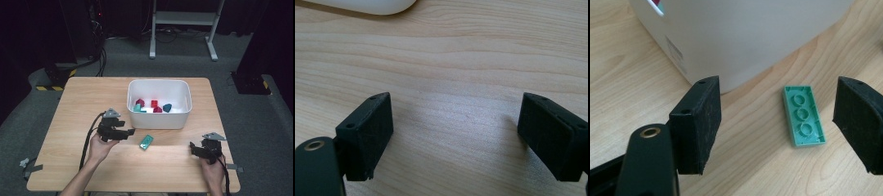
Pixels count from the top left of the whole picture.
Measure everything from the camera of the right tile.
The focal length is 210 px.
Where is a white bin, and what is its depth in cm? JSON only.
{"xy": [746, 17], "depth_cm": 12.4}
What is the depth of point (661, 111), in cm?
19.9
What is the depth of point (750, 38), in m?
0.148
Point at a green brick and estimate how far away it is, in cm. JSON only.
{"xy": [803, 115], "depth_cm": 21.9}
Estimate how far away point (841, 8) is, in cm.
25.0
